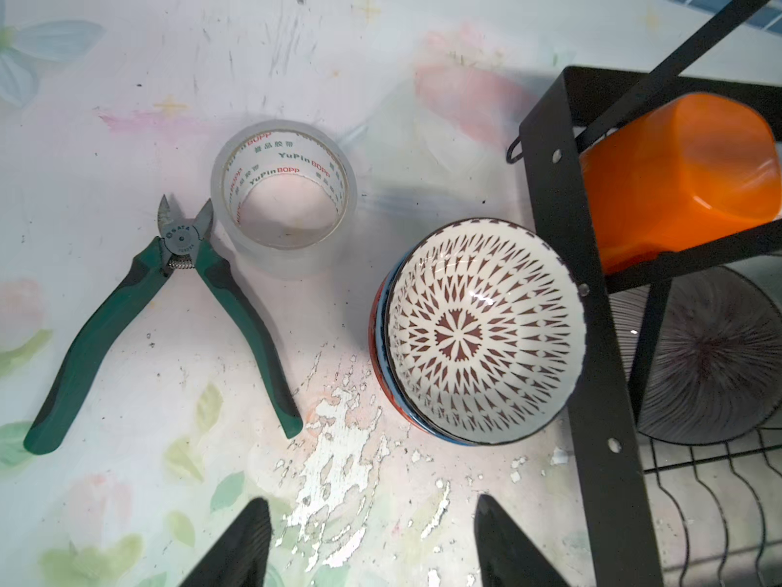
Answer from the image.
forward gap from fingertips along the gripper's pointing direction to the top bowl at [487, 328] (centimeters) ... 13.5
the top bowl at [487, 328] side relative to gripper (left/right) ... right
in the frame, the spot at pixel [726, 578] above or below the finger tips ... below
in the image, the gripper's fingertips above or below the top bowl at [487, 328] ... below
